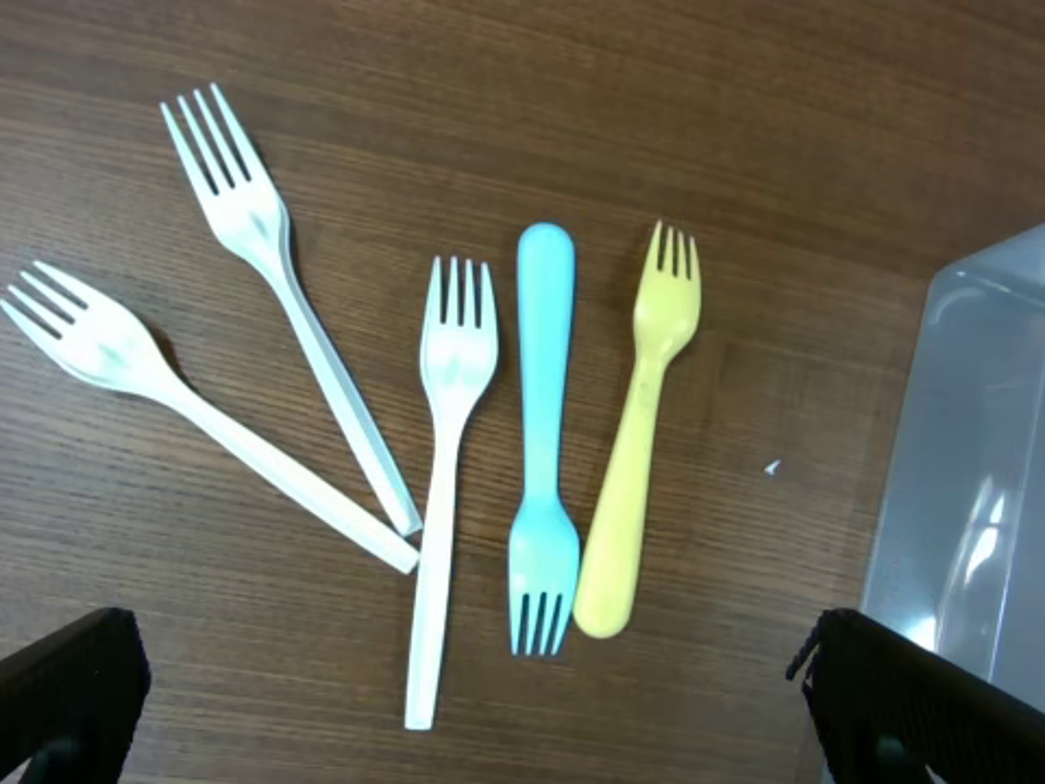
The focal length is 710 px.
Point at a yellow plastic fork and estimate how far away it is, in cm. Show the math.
Pixel: (667, 297)
Edge pixels: (592, 634), (684, 235)
Span in pixels = sqrt((684 - 592)^2 + (634 - 235)^2) = 409 px
Physical span: about 15.7 cm
Depth = focal length * physical span / span in pixels = 710 * 15.7 / 409 = 27.3 cm
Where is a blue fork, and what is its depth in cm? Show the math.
Pixel: (541, 532)
Edge pixels: (544, 225), (544, 654)
Span in pixels = 654 - 225 = 429 px
Physical span: about 15.6 cm
Depth = focal length * physical span / span in pixels = 710 * 15.6 / 429 = 25.8 cm
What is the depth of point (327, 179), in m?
0.266
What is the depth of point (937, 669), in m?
0.073
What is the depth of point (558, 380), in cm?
26.2
